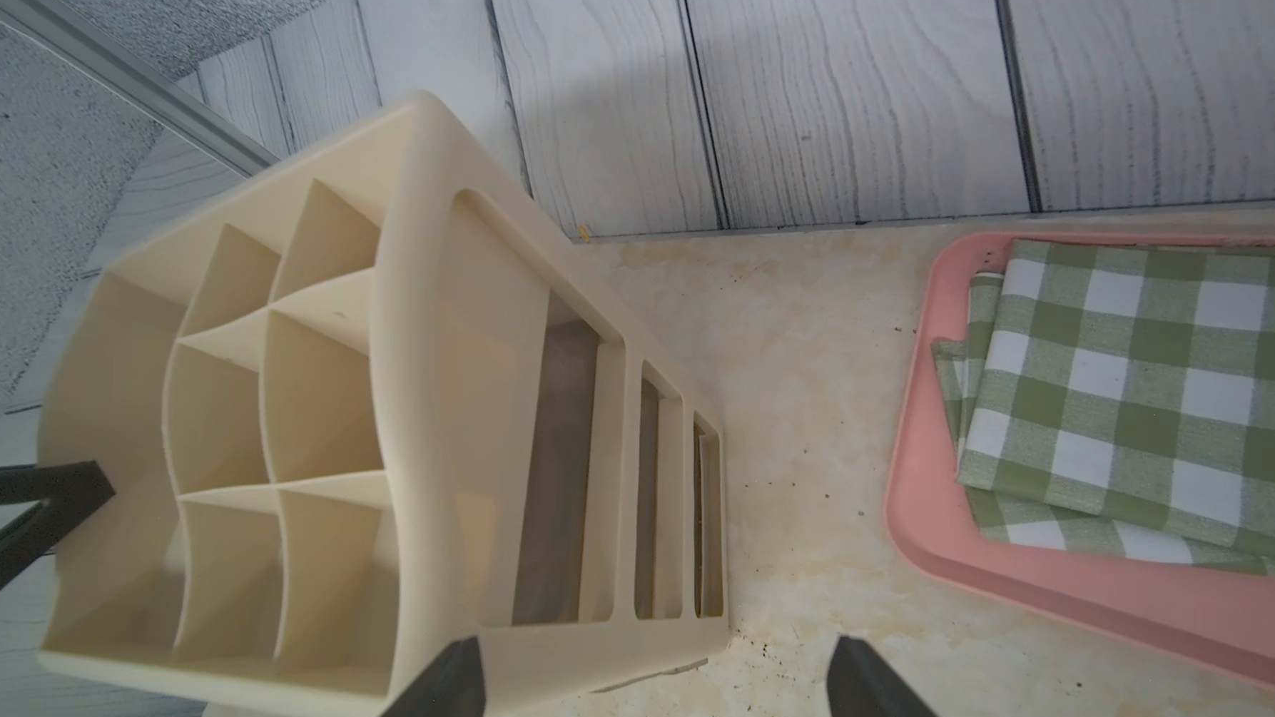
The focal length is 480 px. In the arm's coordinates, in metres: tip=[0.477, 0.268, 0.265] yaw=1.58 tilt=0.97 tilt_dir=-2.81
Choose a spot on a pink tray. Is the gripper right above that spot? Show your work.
Pink tray: at (947, 551)
Going straight down, the gripper lands at: (827, 629)
Offset right in the image ≈ 0.073 m
Offset up in the image ≈ 0.039 m
Image right, in the arm's axes = (cos(yaw), sin(yaw)) = (cos(1.58), sin(1.58)) = (-0.009, 1.000)
Image up, in the arm's axes = (-sin(yaw), cos(yaw)) = (-1.000, -0.009)
Move = offset right × image right + offset up × image up = 0.073 × (-0.009, 1.000) + 0.039 × (-1.000, -0.009) = (-0.040, 0.073) m
New position = tip + move = (0.477, 0.268) + (-0.040, 0.073) = (0.437, 0.341) m
Length of the move = √((-0.040)² + 0.073²) = 0.083 m
Lined up (within 0.02 m)? 0.083 ≥ 0.02, so no
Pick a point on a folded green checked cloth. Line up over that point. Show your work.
Folded green checked cloth: at (1169, 404)
Going straight down, the gripper lands at: (827, 629)
Offset right in the image ≈ 0.189 m
Offset up in the image ≈ 0.102 m
Image right, in the arm's axes = (cos(yaw), sin(yaw)) = (cos(1.58), sin(1.58)) = (-0.009, 1.000)
Image up, in the arm's axes = (-sin(yaw), cos(yaw)) = (-1.000, -0.009)
Move = offset right × image right + offset up × image up = 0.189 × (-0.009, 1.000) + 0.102 × (-1.000, -0.009) = (-0.104, 0.188) m
New position = tip + move = (0.477, 0.268) + (-0.104, 0.188) = (0.373, 0.456) m
Length of the move = √((-0.104)² + 0.188²) = 0.215 m
Already lined up (within 0.02 m)? 0.215 ≥ 0.02, so no
